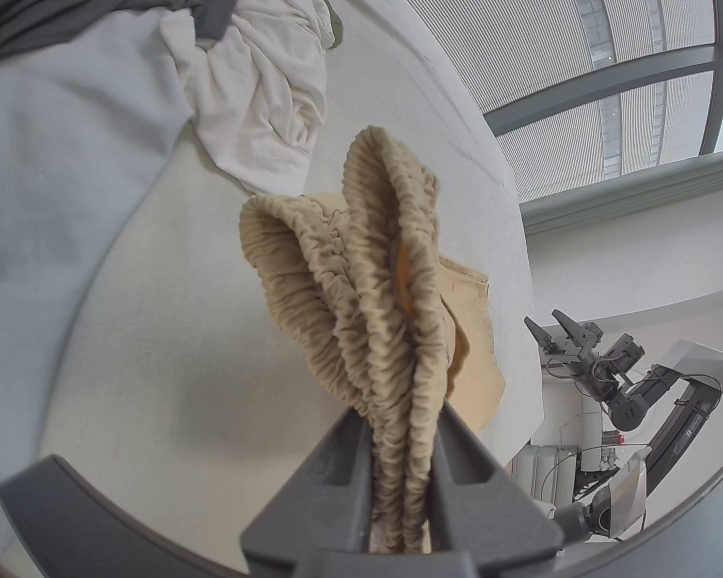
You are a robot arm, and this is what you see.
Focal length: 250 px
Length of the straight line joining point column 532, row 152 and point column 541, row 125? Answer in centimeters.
20.7 cm.

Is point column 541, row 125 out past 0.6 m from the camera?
Yes.

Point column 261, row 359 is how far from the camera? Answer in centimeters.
16.3 cm.

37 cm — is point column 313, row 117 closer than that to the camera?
Yes.

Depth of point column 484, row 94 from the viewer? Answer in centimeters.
99.4 cm.

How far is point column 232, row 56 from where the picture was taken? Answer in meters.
0.120 m.

